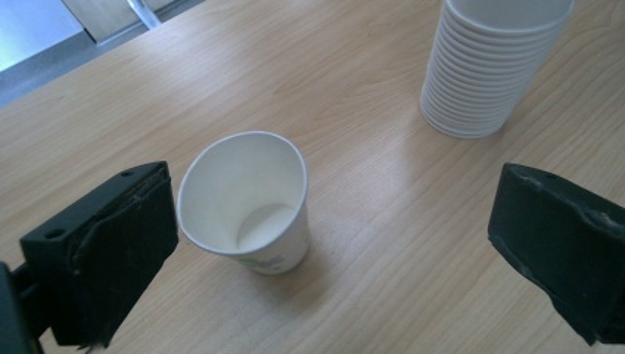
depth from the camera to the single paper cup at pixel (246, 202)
24.1 centimeters.
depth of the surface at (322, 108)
30.0 centimeters.
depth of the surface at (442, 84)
23.8 centimeters.
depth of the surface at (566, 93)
27.4 centimeters.
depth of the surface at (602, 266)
6.1 centimeters.
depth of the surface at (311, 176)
26.3 centimeters.
